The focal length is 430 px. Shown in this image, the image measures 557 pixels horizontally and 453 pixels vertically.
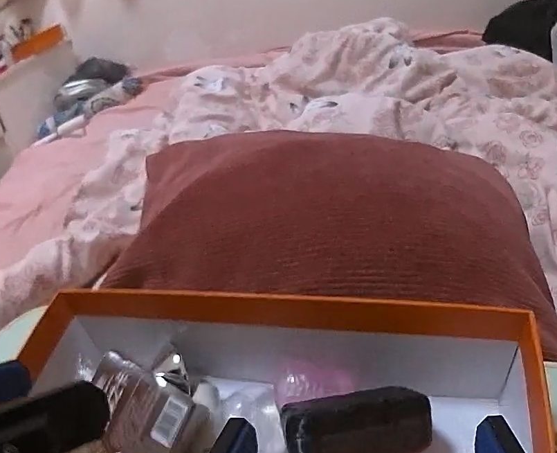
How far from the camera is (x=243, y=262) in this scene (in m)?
0.250

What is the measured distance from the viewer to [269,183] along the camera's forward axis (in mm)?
266

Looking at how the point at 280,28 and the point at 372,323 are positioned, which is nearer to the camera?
the point at 372,323

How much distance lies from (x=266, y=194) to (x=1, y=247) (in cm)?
78.3

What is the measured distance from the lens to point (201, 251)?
0.864 feet

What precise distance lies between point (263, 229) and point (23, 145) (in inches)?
52.36

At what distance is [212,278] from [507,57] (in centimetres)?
82.6

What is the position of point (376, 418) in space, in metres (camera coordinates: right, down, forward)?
(0.036, 0.072, 0.145)

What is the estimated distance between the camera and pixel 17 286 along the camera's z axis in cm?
41.9

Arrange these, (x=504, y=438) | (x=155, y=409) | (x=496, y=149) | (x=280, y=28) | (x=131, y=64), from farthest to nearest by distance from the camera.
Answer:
(x=131, y=64) > (x=280, y=28) > (x=496, y=149) > (x=155, y=409) > (x=504, y=438)

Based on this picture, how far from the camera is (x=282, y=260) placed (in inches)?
9.42

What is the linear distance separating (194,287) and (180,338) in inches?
2.38

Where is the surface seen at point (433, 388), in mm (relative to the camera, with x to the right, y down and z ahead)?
(72, 76, 180)

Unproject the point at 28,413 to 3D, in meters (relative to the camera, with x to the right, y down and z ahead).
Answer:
(-0.072, 0.045, 0.095)

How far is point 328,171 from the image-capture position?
262 mm

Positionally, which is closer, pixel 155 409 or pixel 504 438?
pixel 504 438

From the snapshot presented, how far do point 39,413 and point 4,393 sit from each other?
8.7 centimetres

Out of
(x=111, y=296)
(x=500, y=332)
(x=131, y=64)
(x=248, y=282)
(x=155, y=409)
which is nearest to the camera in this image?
(x=500, y=332)

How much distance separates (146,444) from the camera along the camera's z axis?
167 millimetres

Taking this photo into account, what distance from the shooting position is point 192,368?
218 millimetres

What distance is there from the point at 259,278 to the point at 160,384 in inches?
3.37

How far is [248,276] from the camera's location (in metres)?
0.247
